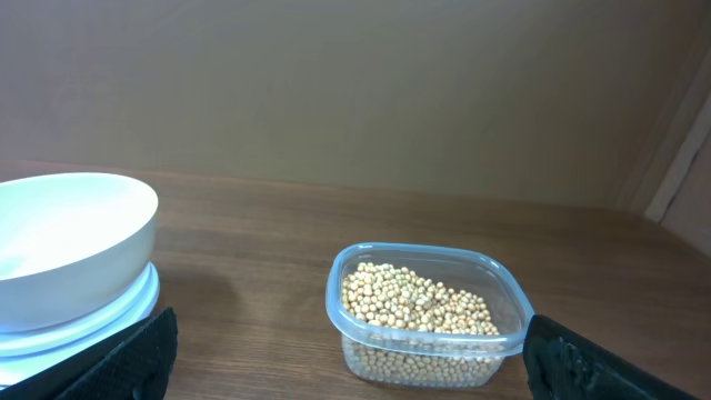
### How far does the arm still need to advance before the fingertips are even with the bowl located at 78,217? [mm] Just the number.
240

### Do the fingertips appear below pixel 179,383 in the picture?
no

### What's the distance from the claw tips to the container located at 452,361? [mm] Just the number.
199

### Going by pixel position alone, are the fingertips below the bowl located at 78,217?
yes

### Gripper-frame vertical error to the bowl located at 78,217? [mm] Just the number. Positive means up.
-91

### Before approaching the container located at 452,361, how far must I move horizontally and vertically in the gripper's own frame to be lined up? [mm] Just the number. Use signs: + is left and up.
(-73, -144)

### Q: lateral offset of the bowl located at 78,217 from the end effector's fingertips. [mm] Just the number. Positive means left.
272

